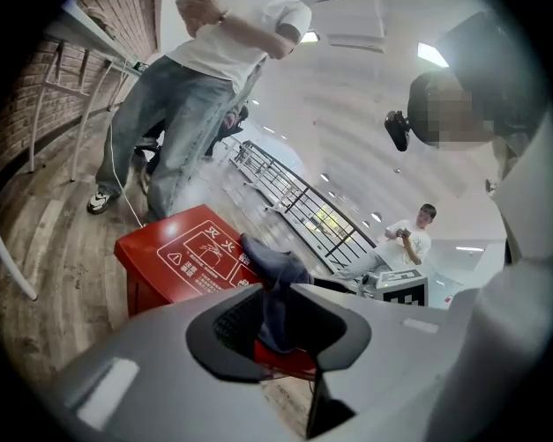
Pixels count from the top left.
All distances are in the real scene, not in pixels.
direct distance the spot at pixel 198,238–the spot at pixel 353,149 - 477 centimeters
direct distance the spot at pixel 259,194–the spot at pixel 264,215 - 120 centimeters
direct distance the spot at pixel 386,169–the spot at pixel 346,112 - 207 centimeters
